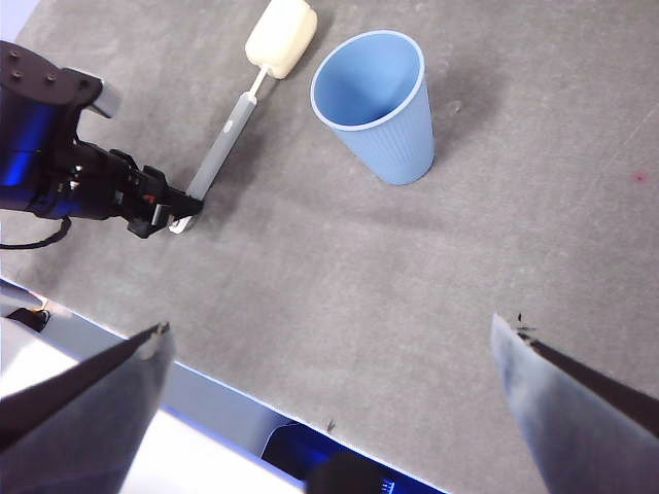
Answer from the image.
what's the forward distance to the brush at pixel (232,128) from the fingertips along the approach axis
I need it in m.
The brush at pixel (232,128) is 0.388 meters ahead.

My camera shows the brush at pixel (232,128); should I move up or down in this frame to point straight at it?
Up, in its own frame.

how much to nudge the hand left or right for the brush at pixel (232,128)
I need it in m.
It's 0.110 meters left.

